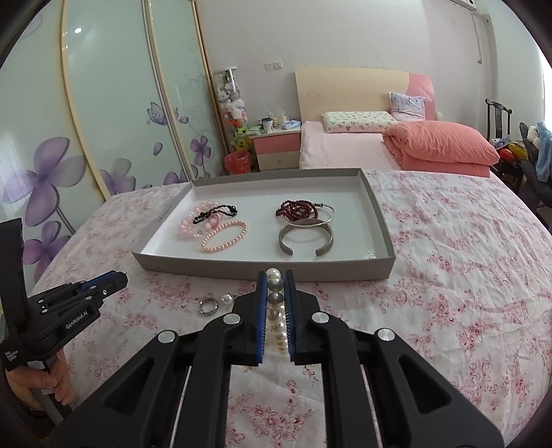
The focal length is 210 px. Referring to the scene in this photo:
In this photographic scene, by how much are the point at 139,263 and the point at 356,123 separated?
68.90 inches

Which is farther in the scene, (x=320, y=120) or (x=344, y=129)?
(x=320, y=120)

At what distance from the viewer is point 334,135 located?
1.53 m

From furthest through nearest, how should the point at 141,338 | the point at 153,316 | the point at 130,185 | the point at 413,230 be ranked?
the point at 130,185 > the point at 413,230 > the point at 153,316 > the point at 141,338

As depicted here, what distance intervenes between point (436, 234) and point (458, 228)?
50mm

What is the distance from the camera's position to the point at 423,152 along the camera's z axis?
0.84 metres

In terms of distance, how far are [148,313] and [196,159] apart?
1.73 metres

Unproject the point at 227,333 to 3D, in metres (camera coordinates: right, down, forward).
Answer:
(-0.018, 0.040, 0.070)

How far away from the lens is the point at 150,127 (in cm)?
114.6

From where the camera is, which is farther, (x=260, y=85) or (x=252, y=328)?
(x=260, y=85)

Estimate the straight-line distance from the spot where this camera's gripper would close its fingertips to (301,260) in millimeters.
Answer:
113

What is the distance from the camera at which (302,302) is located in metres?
0.09

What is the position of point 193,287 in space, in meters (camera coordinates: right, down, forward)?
(-0.096, 0.076, 0.230)

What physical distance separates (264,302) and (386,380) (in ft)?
0.21

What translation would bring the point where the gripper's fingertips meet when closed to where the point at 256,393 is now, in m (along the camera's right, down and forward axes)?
(-0.017, 0.101, 0.001)

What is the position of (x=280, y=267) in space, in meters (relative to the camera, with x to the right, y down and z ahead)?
(0.005, 0.042, 0.201)

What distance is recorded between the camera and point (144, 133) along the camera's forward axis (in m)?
1.10

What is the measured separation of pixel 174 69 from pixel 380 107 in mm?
1916

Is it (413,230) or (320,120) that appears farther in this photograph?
(320,120)

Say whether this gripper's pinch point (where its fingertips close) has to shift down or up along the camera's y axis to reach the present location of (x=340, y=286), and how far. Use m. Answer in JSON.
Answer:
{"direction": "down", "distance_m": 0.027}

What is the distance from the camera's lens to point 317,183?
356 millimetres

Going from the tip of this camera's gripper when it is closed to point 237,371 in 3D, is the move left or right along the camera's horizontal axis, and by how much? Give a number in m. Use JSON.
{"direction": "left", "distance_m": 0.034}

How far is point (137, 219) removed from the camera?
0.39 m

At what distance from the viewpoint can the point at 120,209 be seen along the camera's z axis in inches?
18.01

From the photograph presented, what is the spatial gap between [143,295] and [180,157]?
1.53 m

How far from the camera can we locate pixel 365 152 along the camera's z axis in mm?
1215

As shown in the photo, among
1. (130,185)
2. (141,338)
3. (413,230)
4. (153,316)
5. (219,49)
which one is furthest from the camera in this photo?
(219,49)
